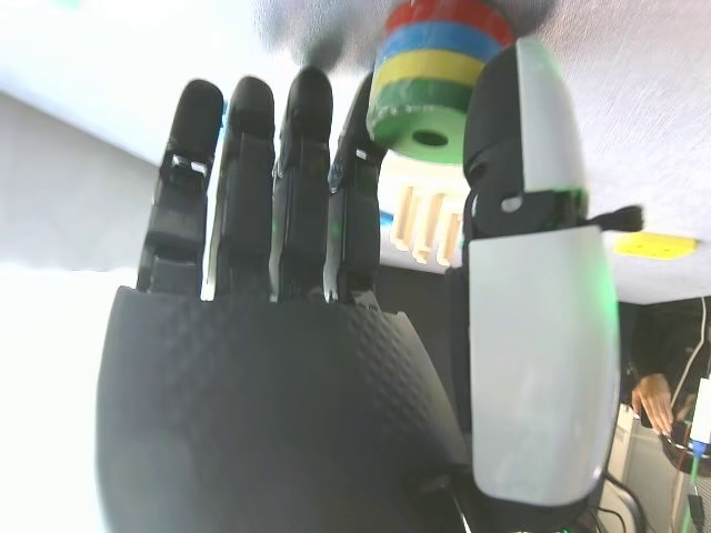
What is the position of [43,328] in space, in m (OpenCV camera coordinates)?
(-0.306, 0.033, 0.341)

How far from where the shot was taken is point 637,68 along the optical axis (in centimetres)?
12.1

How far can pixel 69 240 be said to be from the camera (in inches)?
13.36

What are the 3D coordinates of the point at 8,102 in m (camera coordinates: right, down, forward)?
(-0.271, -0.144, 0.267)

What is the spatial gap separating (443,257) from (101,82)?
0.251 m

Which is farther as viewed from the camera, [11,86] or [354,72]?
[11,86]

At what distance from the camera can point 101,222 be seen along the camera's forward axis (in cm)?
36.2

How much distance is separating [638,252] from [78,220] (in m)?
0.515

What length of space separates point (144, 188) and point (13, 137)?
123 mm

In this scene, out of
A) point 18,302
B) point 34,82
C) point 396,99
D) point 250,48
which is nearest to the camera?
point 396,99

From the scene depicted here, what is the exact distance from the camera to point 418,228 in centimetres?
25.5

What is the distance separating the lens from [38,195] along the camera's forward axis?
305 mm

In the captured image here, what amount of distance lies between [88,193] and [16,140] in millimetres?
69

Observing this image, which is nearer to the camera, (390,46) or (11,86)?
(390,46)

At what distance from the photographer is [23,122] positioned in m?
0.280

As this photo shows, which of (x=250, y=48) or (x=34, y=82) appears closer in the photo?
(x=250, y=48)

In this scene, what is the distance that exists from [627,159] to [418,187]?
121 mm

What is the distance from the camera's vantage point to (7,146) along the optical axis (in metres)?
0.275

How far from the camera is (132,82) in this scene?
0.209 metres

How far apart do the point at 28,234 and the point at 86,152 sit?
8.8 cm

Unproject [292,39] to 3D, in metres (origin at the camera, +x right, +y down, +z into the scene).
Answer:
(-0.029, -0.101, 0.145)

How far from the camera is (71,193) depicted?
12.93 inches

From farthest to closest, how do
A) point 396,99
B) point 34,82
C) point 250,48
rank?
1. point 34,82
2. point 250,48
3. point 396,99
